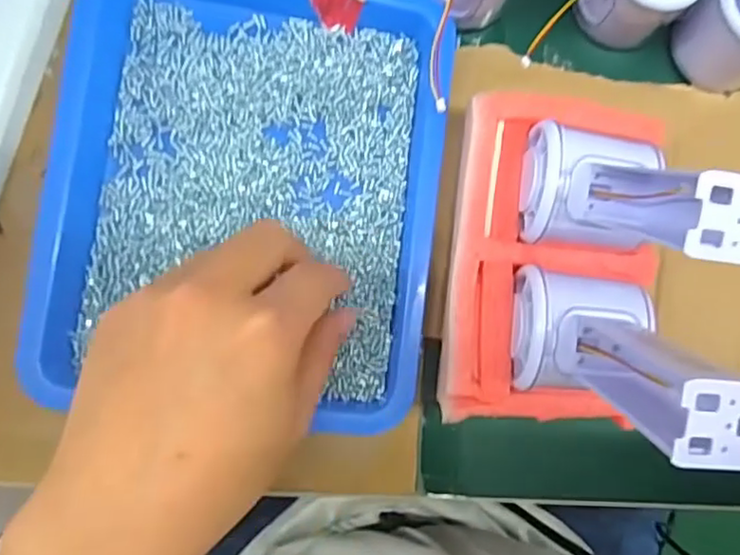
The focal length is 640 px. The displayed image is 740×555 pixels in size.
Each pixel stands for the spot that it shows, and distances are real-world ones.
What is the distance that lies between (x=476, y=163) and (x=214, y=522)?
0.599 ft

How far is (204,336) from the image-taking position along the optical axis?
0.222 m

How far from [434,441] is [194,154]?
190 millimetres

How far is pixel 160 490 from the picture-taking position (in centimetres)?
21.7

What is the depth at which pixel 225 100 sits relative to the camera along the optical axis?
334 millimetres

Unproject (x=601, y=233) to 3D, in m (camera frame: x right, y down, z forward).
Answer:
(0.102, -0.019, 0.271)

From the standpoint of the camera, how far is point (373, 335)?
1.064 ft

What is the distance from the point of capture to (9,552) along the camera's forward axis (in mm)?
233

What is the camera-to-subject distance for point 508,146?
0.978 feet

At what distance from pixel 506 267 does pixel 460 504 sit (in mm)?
281

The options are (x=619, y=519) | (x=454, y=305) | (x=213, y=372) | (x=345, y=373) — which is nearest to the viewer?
(x=213, y=372)

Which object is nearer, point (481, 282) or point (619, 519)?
point (481, 282)

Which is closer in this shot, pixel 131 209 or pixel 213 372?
pixel 213 372

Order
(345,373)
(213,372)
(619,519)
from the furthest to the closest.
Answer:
(619,519) → (345,373) → (213,372)

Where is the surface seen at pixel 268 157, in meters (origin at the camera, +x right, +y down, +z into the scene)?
(-0.049, -0.060, 0.332)

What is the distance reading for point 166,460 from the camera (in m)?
0.219

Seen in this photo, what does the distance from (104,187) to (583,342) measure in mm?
238

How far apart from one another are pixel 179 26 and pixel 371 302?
0.168 metres

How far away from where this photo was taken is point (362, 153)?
334mm

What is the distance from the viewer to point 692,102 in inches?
13.28

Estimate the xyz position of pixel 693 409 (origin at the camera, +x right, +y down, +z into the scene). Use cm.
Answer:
(9.1, 3.7, 17.0)

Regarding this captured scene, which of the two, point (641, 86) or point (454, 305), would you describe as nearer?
point (454, 305)

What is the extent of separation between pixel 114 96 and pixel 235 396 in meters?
0.185
